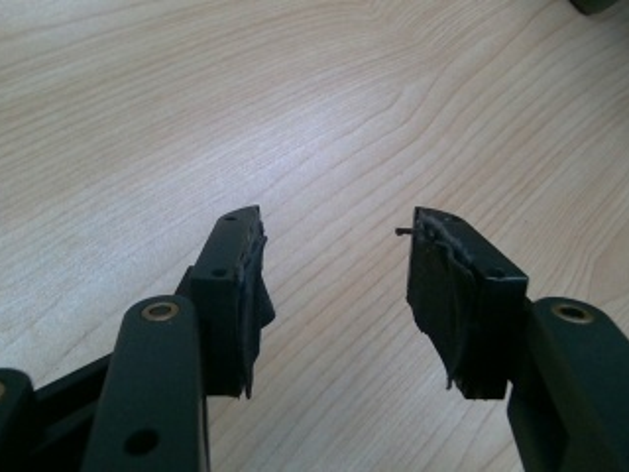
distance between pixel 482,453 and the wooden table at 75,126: 7.4 inches.
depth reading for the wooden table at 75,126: 5.6 inches.
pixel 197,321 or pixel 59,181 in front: Pixel 197,321.
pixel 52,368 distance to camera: 4.7 inches.
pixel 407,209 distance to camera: 7.1 inches.
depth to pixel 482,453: 6.3 inches.
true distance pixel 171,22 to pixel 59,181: 3.1 inches.
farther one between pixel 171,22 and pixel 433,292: Pixel 171,22.
